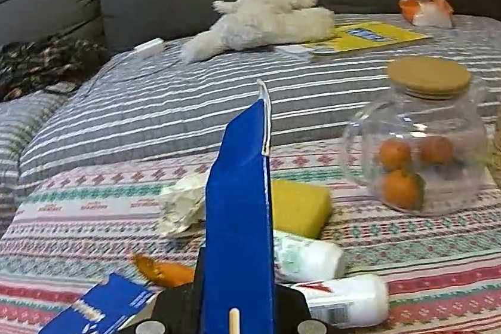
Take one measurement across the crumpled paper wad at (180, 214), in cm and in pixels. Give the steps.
True size ≈ 6.2 cm
Endpoints: (179, 237), (184, 175)
Size in pixels = √((184 - 179)² + (237 - 175)²) = 62 px
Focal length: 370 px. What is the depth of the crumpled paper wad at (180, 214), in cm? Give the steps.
Depth = focal length · true size / size in pixels = 370 · 6.2 / 62 = 37.0 cm
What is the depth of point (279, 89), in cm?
48.1
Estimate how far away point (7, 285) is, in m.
0.336
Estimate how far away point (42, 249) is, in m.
0.380
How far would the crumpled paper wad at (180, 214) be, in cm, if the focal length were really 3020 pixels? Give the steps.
Depth = focal length · true size / size in pixels = 3020 · 6.2 / 62 = 302.0 cm
